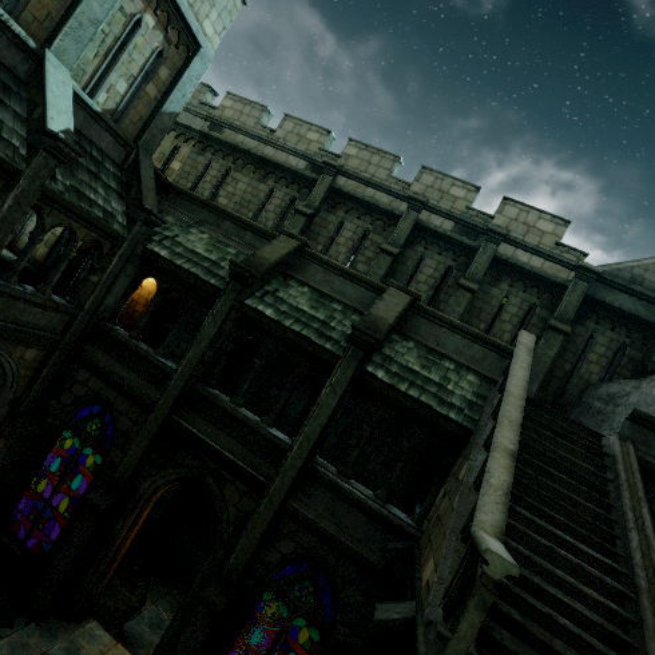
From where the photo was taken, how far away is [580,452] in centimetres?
921

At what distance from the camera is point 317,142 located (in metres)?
16.4

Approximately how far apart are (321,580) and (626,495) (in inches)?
460

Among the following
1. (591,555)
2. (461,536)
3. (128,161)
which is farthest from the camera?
(128,161)

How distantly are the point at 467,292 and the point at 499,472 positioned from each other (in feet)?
27.6

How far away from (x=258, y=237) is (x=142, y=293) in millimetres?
6556

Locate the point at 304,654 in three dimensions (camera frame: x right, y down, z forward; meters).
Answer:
(-0.91, 12.03, 15.97)

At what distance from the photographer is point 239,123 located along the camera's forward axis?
17.3 m

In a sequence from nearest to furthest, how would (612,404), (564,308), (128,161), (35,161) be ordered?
(35,161) < (128,161) < (612,404) < (564,308)

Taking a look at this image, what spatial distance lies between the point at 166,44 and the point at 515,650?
14.5 metres

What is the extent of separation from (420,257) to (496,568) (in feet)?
38.4

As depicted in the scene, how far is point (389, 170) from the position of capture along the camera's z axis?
51.3ft

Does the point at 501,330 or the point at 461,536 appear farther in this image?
the point at 501,330

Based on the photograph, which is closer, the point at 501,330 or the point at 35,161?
the point at 35,161

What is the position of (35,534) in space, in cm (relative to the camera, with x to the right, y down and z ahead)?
(-855, 601, 1221)

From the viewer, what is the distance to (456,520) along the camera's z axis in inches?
266

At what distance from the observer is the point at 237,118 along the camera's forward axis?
56.9ft

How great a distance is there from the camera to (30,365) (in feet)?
35.0

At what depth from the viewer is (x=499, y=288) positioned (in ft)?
46.9

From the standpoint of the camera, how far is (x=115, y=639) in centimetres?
1060

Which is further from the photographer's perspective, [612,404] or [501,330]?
[501,330]

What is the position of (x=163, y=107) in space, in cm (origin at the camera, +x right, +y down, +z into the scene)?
(-466, -625, 1181)

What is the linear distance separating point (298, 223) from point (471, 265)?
614cm
